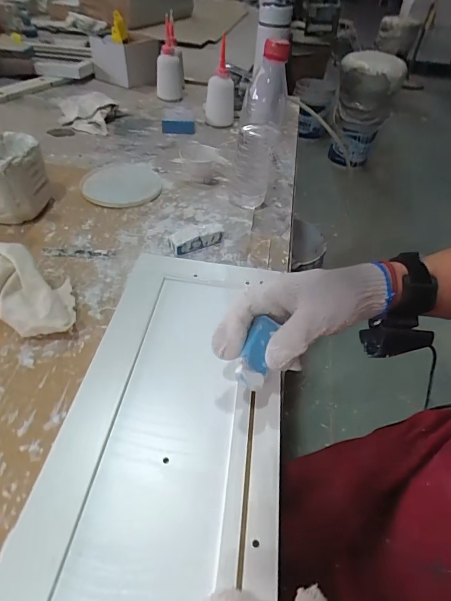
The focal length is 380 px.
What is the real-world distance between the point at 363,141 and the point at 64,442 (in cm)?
259.5

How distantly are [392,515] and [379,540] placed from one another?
0.071 feet

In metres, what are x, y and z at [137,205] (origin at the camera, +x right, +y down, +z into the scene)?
(-0.134, -0.144, 0.574)

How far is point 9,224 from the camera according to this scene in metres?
0.516

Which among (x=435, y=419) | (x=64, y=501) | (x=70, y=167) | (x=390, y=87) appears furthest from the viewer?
(x=390, y=87)

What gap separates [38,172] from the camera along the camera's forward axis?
51.5 cm

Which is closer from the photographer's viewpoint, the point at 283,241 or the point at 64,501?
the point at 64,501

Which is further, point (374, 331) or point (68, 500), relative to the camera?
point (374, 331)

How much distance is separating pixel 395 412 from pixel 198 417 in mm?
1054

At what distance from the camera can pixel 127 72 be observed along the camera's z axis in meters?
1.032

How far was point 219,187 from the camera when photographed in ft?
2.127

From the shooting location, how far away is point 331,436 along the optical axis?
3.868 feet

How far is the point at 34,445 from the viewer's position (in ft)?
1.005

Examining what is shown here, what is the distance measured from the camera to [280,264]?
0.508m

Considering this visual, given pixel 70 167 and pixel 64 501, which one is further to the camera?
pixel 70 167

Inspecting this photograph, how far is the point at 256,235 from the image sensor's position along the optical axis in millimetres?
544

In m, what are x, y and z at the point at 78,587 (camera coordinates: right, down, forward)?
(-0.096, 0.189, 0.248)

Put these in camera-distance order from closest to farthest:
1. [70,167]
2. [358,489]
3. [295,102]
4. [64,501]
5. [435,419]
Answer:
[64,501]
[358,489]
[435,419]
[70,167]
[295,102]

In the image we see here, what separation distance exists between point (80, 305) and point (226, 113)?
2.149 feet

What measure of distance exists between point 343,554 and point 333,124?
255.7cm

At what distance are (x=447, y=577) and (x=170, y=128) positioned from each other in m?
0.814

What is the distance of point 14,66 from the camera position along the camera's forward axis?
102.0 cm

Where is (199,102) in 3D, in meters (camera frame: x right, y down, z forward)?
(-0.072, -0.546, 1.042)
